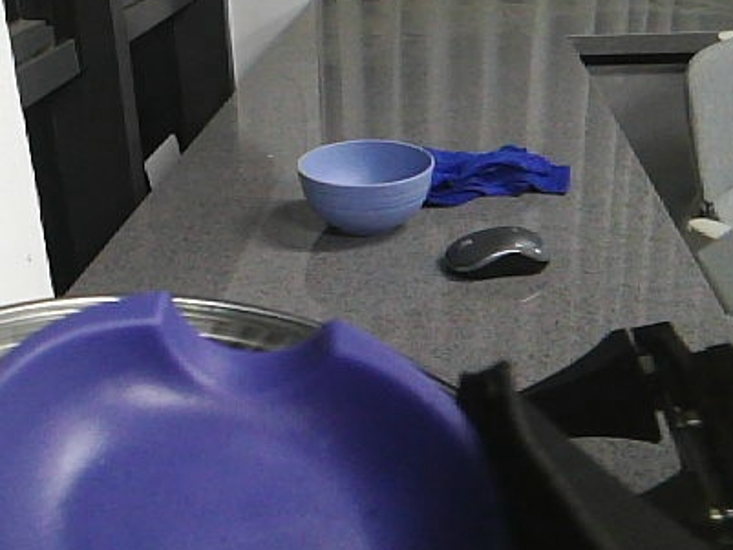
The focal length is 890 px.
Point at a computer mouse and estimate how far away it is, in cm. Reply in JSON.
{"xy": [503, 251], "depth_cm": 83.2}
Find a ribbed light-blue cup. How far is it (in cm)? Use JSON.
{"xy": [366, 187], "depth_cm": 89.1}
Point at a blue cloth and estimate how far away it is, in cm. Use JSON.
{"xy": [503, 172], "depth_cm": 103.0}
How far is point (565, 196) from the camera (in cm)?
100.9
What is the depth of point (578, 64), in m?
1.564
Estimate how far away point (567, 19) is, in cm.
194.6
